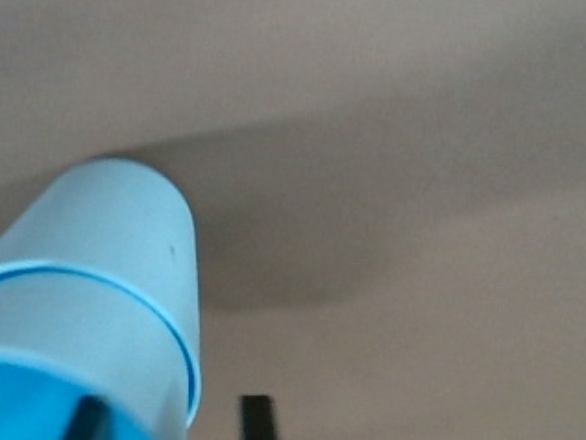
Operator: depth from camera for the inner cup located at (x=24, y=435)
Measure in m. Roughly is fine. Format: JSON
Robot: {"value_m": 0.19}
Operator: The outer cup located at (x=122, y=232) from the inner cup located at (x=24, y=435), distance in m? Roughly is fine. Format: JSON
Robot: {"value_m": 0.06}
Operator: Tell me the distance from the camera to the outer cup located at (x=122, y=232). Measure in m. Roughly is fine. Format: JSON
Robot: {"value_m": 0.20}
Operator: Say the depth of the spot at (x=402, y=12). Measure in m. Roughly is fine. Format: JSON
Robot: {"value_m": 0.23}
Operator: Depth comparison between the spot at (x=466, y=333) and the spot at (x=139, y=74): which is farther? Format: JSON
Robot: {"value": "spot at (x=466, y=333)"}
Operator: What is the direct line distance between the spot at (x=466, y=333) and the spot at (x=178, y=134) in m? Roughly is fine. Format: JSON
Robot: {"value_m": 0.14}
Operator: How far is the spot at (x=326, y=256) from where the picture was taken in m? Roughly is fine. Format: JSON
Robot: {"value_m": 0.27}
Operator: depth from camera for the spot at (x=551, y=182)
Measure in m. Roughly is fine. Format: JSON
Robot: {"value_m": 0.26}
